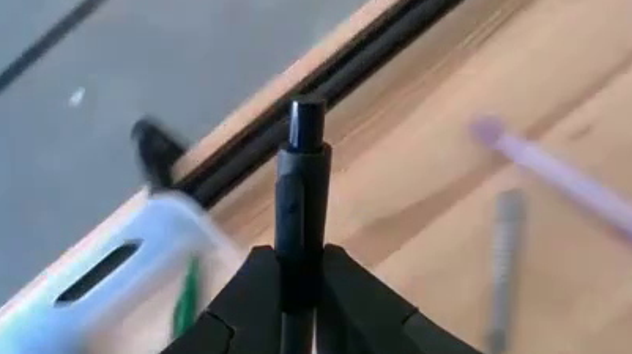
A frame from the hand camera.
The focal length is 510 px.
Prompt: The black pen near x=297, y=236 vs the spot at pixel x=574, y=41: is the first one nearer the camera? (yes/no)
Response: Yes.

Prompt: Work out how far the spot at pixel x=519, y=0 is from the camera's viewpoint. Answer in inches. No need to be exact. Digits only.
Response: 13

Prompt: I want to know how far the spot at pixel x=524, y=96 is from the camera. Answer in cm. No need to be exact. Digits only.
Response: 31

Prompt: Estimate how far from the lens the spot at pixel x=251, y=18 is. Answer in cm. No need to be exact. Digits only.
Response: 147

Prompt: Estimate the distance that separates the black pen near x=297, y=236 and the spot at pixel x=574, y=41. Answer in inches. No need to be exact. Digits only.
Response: 11

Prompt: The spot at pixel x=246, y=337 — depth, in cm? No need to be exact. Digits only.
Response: 7

